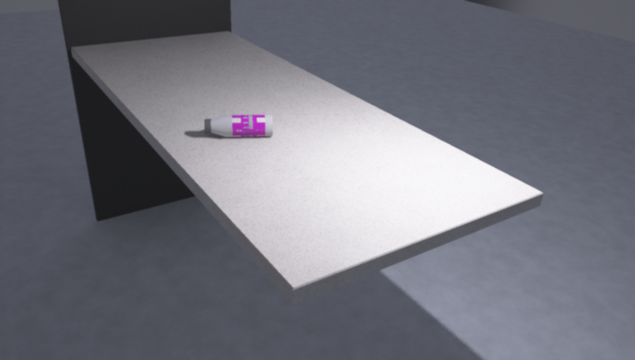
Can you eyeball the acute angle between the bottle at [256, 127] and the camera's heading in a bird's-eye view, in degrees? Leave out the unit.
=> 80
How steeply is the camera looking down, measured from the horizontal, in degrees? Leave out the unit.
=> 28
